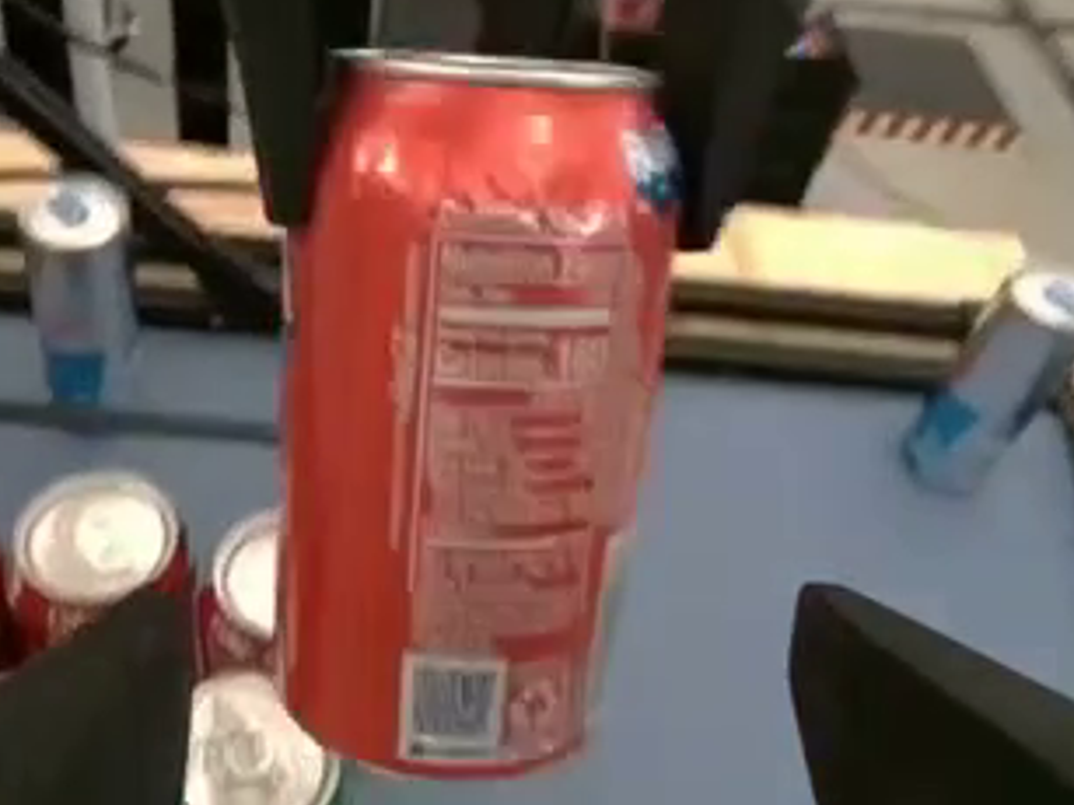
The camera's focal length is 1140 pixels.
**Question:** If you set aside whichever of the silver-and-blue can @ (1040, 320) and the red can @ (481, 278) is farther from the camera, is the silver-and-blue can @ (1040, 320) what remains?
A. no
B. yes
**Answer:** A

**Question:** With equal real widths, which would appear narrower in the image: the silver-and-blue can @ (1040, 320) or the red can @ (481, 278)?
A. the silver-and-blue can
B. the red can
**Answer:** A

